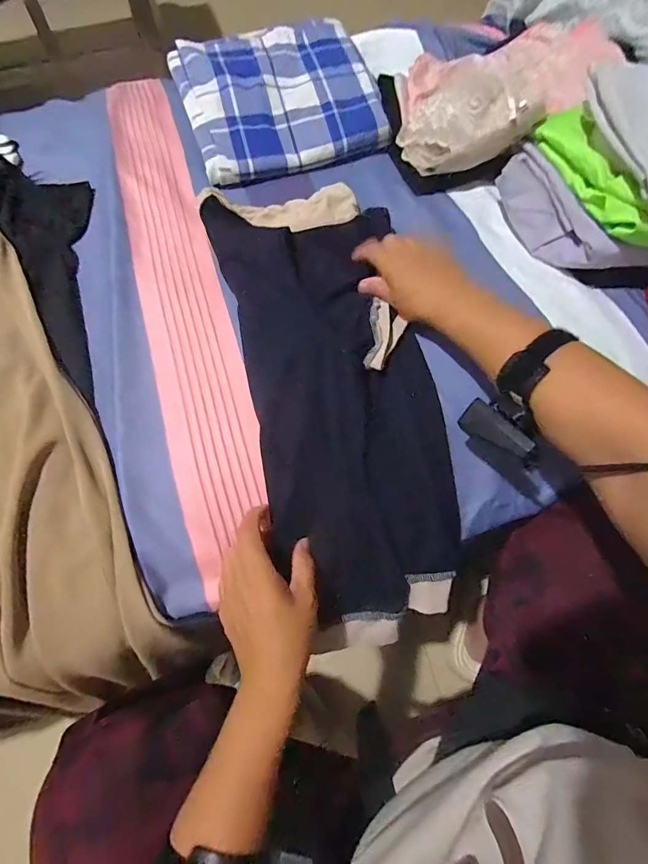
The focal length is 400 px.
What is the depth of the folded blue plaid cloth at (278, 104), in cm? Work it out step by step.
Edges: (189, 125), (376, 82)
True span ≈ 28.5 cm
Span in pixels = √((376 − 189)² + (125 − 82)²) = 192 px
Depth = focal length × true span ÷ span in pixels = 400 × 28.5 ÷ 192 = 59.4 cm
